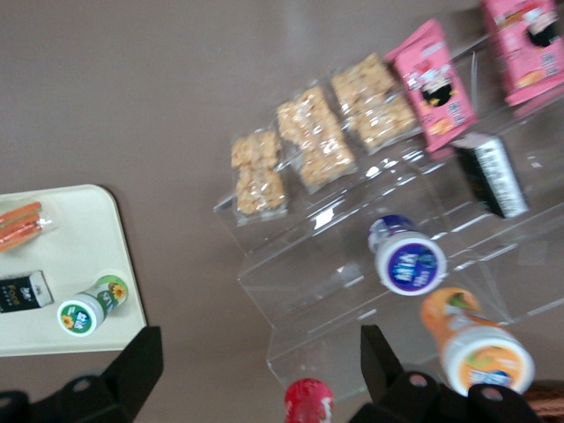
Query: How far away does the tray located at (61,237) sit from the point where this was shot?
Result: Its depth is about 508mm.
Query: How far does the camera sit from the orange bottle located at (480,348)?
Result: Roughly 237mm from the viewpoint.
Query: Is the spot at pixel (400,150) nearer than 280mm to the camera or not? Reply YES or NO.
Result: NO
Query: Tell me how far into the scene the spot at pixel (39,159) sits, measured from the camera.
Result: The camera is 484mm from the spot at pixel (39,159).
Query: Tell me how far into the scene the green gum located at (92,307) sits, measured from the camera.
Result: The camera is 443mm from the green gum located at (92,307).
